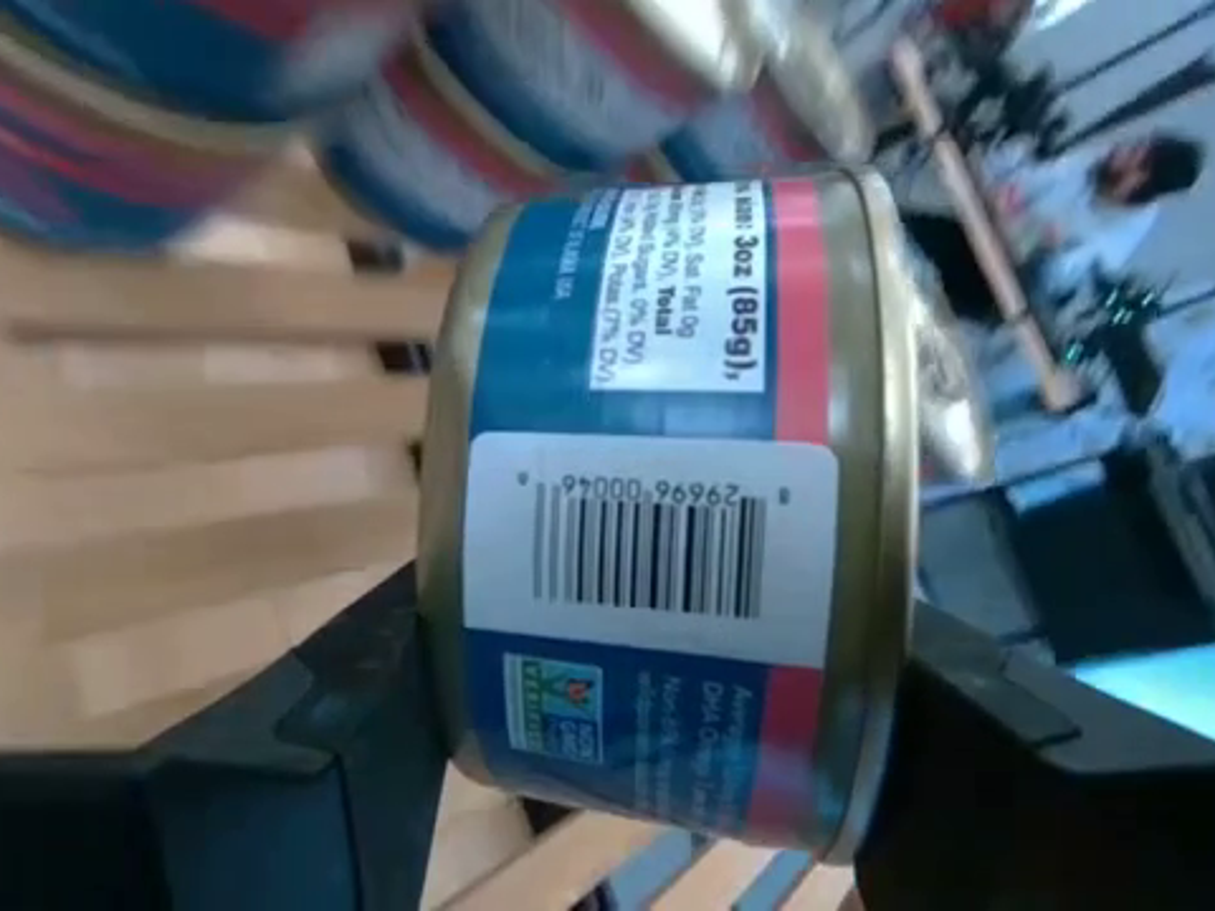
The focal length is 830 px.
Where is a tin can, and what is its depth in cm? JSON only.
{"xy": [8, 153], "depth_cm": 11.8}
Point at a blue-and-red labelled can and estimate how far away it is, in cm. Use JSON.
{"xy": [423, 163], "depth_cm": 18.3}
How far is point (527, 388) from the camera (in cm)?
7.9
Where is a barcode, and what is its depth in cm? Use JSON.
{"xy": [649, 555], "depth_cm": 7.4}
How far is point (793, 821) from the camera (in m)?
0.08
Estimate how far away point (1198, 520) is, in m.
2.38
